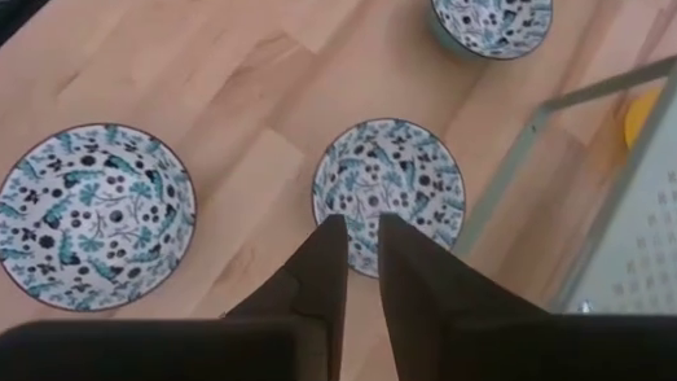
### The patterned bowl at pixel x=93, y=220, left of the hand or right of it?
left

### how far forward must the claw go to be level with the patterned bowl at pixel x=93, y=220
Use inches. Leave out the unit.
6.9

